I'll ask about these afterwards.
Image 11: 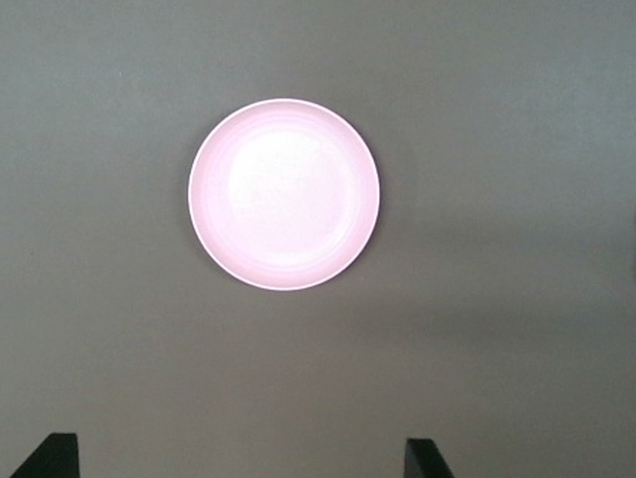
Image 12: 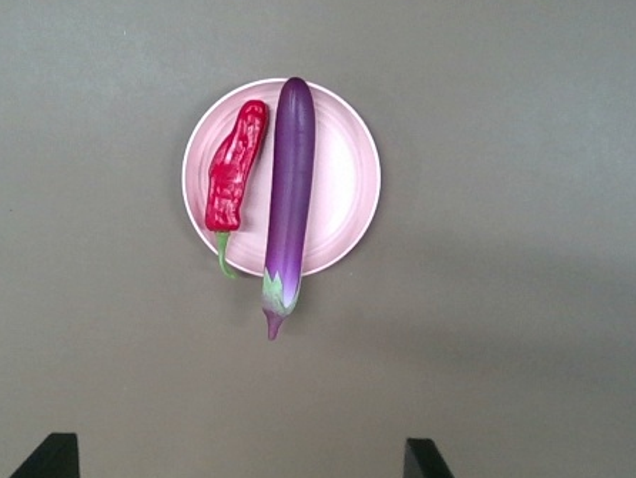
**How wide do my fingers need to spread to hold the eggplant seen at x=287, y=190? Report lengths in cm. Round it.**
4

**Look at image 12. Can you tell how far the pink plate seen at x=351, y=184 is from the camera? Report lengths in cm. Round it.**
56

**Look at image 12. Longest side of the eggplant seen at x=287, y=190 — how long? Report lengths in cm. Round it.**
24

